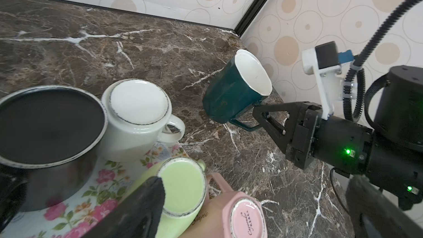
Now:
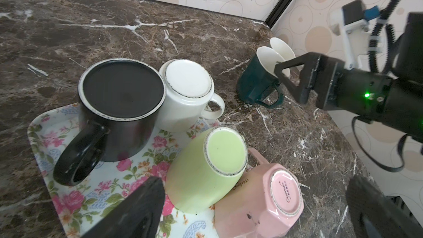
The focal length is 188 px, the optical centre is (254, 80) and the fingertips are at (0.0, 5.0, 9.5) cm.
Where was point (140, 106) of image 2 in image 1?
[71, 145]
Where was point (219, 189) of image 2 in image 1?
[173, 231]
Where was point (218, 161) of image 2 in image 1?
[169, 201]
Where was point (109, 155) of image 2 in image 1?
[33, 203]
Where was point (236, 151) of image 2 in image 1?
[192, 185]
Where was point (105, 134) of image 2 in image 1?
[21, 184]
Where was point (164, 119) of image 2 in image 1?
[110, 151]
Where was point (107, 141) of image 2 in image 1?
[27, 189]
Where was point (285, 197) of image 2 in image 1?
[247, 229]
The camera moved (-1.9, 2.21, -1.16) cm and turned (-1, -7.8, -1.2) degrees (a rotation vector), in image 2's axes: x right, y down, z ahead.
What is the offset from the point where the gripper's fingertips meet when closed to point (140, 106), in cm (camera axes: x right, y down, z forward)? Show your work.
Same point in image 1: (71, 145)
Lens distortion: small, but non-square pixels can throw off triangulation
Depth by eye ≈ 20.0 cm
Right of the camera = (x - centre x) * depth / focal length = (140 - 254) * 20.0 / 188 = -12.1 cm
Down from the camera = (y - centre y) * depth / focal length = (106 - 80) * 20.0 / 188 = 2.8 cm
From the fingertips = (right, down, depth) - fingertips = (-12.1, 2.8, 20.0) - (0.0, 5.0, 9.5) = (-12.1, -2.2, 10.5) cm
Between the fingers? no
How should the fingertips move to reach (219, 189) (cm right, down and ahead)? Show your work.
Same point in image 1: (173, 231)
Lens distortion: small
Corrected for the turn = (173, 231) rotated by (1, 7.8, 1.2) degrees = (200, 217)
Shift in y = 217 - 189 = 28 px
Pixels from centre = 217 - 80 = 137 px
Depth = (focal length * move down - pixels from centre * move ahead) / shift = (188 * 2.21 - 137 * (-1.16)) / 28 = (415.48 - (-158.92)) / 28 = 574.4 / 28 = 20.5 cm
Right of the camera ≈ -3.9 cm
Down from the camera ≈ 11.2 cm
From the fingertips = (right, down, depth) - fingertips = (-3.9, 11.2, 20.5) - (0.0, 5.0, 9.5) = (-3.9, 6.2, 11.0) cm
Between the fingers? no
